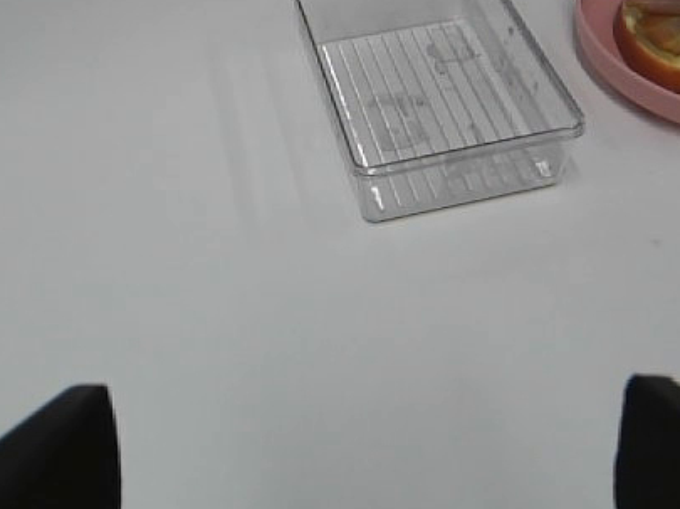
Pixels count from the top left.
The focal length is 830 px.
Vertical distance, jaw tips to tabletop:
10 in
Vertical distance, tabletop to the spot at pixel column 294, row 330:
0 in
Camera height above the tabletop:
14 in
